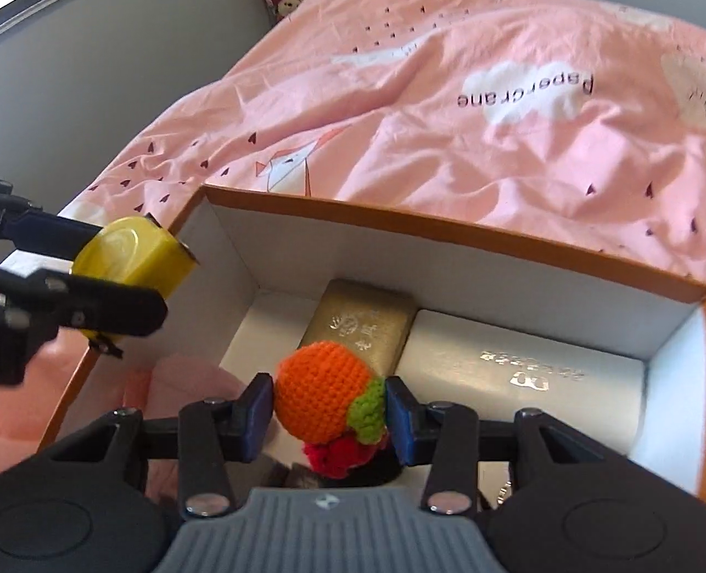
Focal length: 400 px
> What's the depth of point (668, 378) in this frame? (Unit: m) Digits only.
0.172
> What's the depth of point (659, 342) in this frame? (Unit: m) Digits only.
0.187
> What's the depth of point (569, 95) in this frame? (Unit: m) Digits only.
0.364
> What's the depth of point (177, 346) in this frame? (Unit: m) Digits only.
0.244
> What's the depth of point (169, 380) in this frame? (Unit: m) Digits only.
0.185
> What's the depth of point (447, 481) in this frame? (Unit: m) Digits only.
0.064
